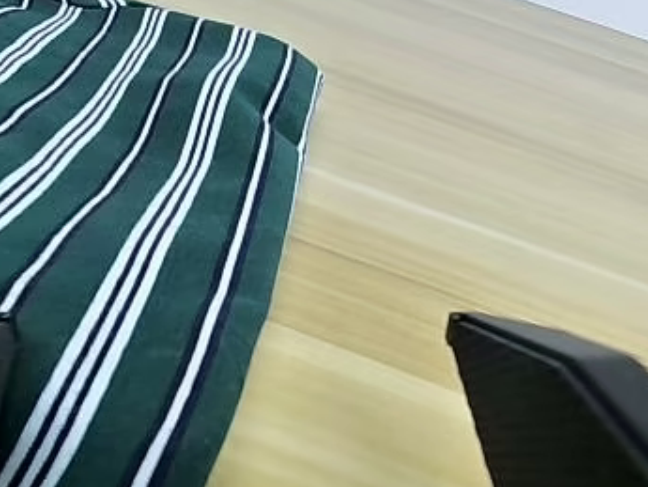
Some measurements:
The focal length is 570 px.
Checking: how far is point (158, 153) from my camera right now? Measure in cm. Tell me briefly.
About 17.3 centimetres.
Checking: how far is point (325, 251) from my camera right now? Measure in cm. Tell me briefly.
About 16.7 centimetres.
Checking: how far is point (346, 397) from my camera right now? Measure in cm. Tell me briefly.
About 12.7 centimetres.
Checking: how far is point (36, 173) from my camera right now? Measure in cm. Tell me briefly.
About 14.8 centimetres.
Checking: how far is point (134, 266) from my camera right now? Measure in cm. Tell me briefly.
About 13.0 centimetres.
Checking: how far is point (265, 149) from my camera right now? Measure in cm. Tell me briefly.
About 19.2 centimetres.
Estimate the camera's range to point (331, 322). Measure in cm. Tell me briefly.
Point (331, 322) sits about 14.4 centimetres away.
